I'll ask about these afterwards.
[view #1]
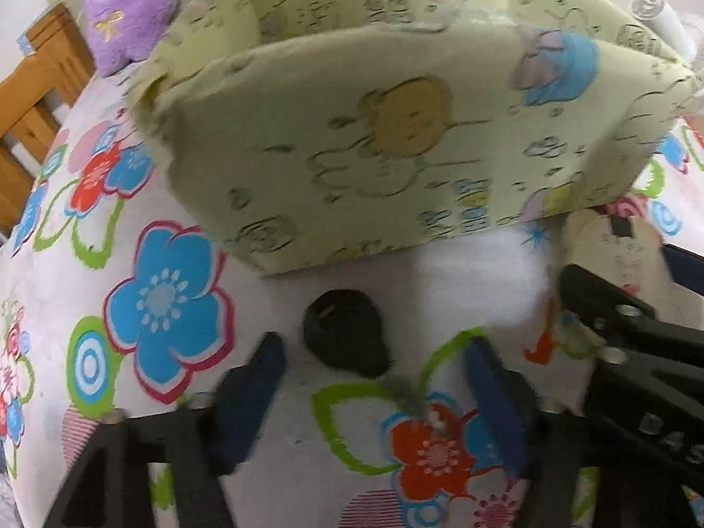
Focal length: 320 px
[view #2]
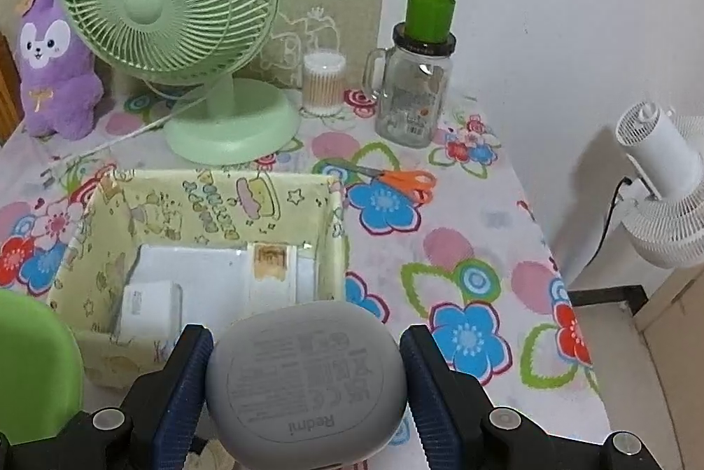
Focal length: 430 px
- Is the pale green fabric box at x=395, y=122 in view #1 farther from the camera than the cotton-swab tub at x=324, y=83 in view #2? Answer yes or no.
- no
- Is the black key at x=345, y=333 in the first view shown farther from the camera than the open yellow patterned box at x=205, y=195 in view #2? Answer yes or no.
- no
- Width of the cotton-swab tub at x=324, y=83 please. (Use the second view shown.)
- 5.6 centimetres
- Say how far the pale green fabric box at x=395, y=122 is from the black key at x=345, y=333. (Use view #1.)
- 8.4 centimetres
